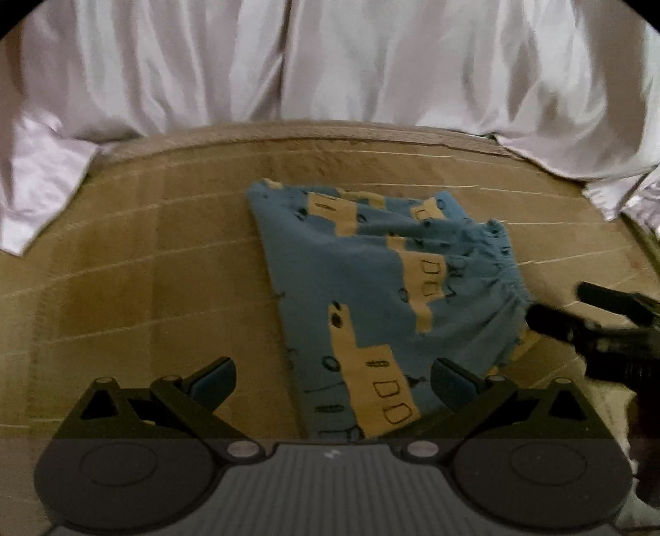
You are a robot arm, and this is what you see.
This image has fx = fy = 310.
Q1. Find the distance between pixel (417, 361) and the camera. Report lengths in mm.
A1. about 198 mm

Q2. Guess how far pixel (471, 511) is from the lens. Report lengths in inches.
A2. about 1.4 in

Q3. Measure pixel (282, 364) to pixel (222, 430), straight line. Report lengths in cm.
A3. about 13.6 cm

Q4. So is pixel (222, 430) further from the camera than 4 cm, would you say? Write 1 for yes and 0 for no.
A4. 1

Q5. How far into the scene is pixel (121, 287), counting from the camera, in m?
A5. about 0.210 m

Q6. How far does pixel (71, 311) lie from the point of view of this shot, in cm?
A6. about 18.6 cm

